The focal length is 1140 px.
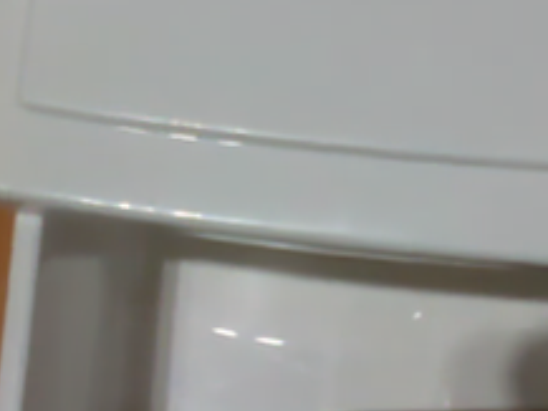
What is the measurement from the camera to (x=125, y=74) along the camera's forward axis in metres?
0.18

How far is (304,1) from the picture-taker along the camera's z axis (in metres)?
0.18

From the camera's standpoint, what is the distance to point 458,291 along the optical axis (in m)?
0.27

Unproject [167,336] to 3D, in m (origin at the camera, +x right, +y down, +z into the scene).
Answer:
(-0.025, 0.031, 0.271)

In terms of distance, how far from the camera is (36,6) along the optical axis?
0.19m

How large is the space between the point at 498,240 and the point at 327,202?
0.03 m

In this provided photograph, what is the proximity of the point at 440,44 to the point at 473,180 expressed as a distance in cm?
2.2

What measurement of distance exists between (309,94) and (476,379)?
11.1 centimetres

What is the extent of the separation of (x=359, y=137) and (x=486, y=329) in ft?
0.34

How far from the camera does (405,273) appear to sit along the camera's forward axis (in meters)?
0.27

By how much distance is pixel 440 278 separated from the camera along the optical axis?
27.1cm

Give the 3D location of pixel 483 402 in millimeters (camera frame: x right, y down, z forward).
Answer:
(48, 46, 266)

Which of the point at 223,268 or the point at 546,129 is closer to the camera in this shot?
the point at 546,129

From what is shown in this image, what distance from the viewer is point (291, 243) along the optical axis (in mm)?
184

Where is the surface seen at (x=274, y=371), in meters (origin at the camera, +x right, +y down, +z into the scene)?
(0.000, 0.039, 0.269)

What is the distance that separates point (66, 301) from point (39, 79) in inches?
1.84

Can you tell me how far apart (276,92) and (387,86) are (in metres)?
0.02

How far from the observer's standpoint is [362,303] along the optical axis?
0.27 meters

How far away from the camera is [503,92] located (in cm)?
18.1

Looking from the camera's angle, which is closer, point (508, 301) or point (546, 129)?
point (546, 129)
